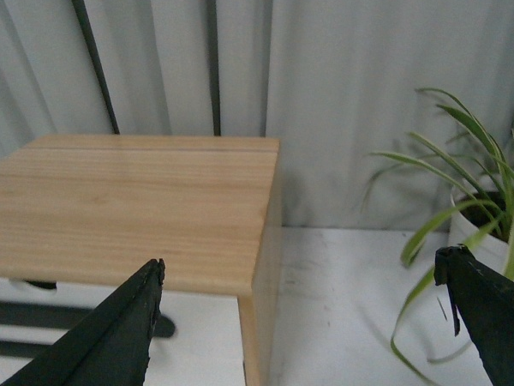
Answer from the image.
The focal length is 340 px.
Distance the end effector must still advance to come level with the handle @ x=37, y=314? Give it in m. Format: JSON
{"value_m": 0.11}

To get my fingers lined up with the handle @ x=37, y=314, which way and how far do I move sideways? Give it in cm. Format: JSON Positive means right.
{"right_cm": -19}

